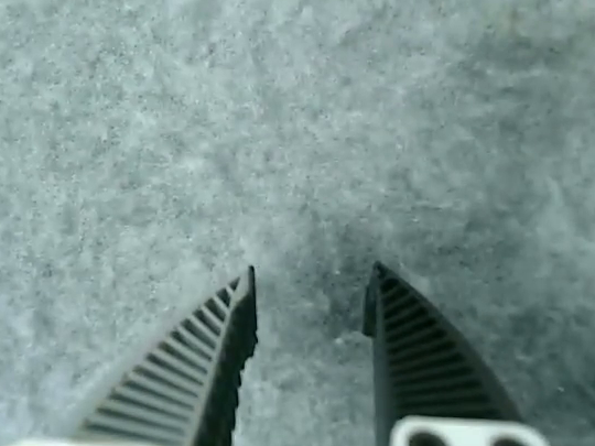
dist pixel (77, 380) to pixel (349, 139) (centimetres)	11.5
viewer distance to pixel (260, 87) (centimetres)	16.3
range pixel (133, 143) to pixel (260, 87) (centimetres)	4.8
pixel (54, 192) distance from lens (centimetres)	17.5
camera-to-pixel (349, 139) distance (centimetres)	15.3
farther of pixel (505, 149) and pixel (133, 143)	pixel (133, 143)
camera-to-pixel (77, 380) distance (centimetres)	15.9
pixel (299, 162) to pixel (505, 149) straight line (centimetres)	6.0
